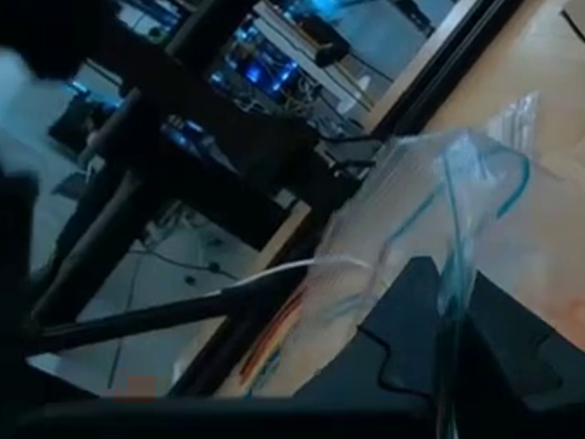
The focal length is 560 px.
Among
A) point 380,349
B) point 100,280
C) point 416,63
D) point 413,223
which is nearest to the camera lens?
point 380,349

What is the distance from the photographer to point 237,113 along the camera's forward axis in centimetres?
58.2

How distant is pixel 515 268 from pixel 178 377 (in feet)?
1.665

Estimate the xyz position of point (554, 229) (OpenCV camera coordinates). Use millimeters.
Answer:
(177, 7, 358)

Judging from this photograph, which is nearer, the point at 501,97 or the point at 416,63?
the point at 501,97

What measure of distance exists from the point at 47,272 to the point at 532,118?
2.676 feet

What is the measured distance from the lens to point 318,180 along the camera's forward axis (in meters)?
0.634

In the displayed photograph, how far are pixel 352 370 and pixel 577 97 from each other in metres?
0.430

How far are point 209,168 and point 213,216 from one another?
86 millimetres

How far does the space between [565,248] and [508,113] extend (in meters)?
0.188

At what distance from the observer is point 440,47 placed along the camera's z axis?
26.38 inches

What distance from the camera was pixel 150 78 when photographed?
1.792 feet

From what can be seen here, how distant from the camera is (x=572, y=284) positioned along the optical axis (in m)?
0.320

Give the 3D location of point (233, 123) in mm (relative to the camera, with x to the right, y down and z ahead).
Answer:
(-58, -98, 583)

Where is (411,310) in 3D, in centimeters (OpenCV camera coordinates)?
(1.7, 1.3, 8.0)

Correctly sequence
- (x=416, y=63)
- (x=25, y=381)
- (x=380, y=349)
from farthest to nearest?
(x=416, y=63) > (x=25, y=381) > (x=380, y=349)

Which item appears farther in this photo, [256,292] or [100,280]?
[100,280]

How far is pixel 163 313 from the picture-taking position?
643 millimetres

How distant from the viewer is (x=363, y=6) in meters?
3.556

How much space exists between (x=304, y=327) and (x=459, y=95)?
0.300m

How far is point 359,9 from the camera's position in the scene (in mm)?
3575

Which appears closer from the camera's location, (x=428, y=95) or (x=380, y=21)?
(x=428, y=95)

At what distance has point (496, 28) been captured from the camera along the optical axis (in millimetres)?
605
